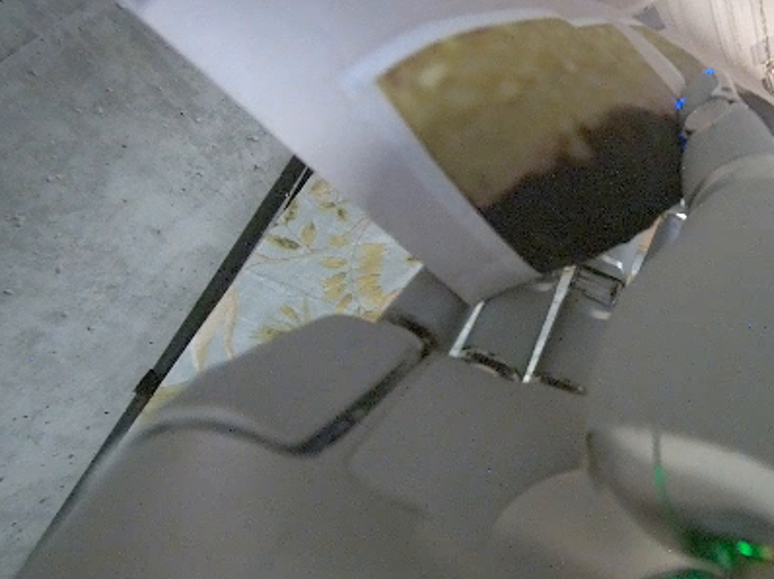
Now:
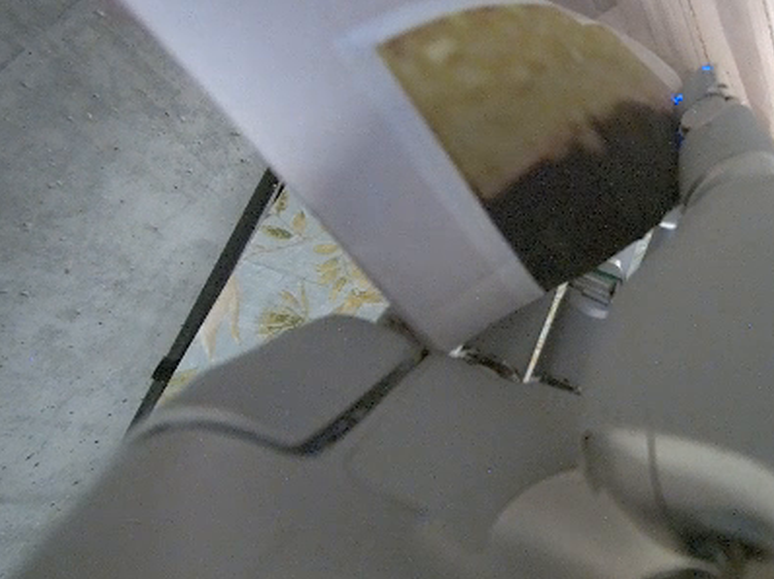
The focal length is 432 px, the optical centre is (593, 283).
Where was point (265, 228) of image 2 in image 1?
[272, 237]
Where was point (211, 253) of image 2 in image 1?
[214, 260]
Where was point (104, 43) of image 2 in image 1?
[122, 37]
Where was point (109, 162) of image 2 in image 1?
[116, 159]
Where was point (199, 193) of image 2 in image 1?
[208, 197]
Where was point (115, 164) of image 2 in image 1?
[122, 161]
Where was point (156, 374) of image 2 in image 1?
[140, 387]
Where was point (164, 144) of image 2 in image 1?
[175, 145]
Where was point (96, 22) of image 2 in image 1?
[116, 14]
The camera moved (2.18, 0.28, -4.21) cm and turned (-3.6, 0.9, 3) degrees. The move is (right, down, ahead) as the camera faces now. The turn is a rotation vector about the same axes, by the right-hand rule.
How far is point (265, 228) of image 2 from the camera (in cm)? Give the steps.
Match in image 1: (272, 237)
Lens distortion: small
With the camera's turn undone = (272, 237) rotated by (3.6, -0.9, -3) degrees = (256, 226)
Shift in x = 256 - 265 = -9 px, too small to triangulate
Depth ≈ 57.1 cm
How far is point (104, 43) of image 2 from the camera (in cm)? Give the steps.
Match in image 1: (122, 37)
Lens distortion: small, but non-square pixels can throw off triangulation
Depth ≈ 47.7 cm
